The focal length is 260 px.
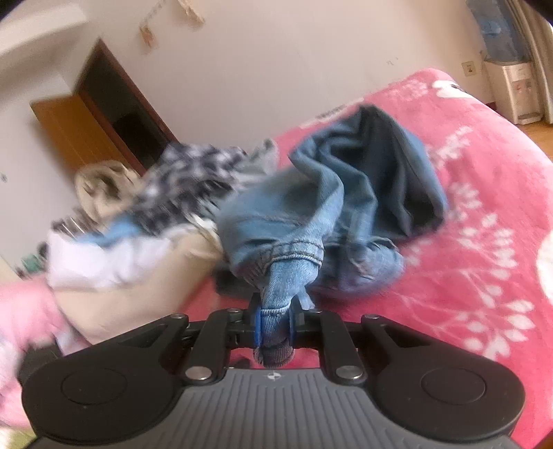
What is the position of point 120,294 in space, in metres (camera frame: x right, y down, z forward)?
(-0.278, 0.102, 0.393)

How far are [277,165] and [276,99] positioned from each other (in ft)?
3.80

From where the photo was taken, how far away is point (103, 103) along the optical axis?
80.36 inches

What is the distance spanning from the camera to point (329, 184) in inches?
6.83

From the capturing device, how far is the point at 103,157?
2084 mm

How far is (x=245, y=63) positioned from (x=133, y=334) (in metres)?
1.81

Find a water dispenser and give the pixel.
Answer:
(515, 90)

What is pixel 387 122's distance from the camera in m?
0.21

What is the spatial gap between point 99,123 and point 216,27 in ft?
5.65

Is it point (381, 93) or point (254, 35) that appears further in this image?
point (254, 35)

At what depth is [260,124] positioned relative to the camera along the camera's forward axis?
5.719 feet

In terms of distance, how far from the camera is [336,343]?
0.240 feet

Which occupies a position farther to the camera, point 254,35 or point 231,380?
point 254,35

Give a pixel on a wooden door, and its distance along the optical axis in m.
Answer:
(80, 135), 1.833 m

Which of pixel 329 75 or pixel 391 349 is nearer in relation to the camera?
pixel 391 349

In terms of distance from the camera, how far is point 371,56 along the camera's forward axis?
1.15 m

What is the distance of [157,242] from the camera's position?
0.45 meters

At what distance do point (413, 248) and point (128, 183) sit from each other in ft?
1.67

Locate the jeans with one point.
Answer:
(311, 221)

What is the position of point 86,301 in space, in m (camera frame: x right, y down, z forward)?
(-0.352, 0.119, 0.374)
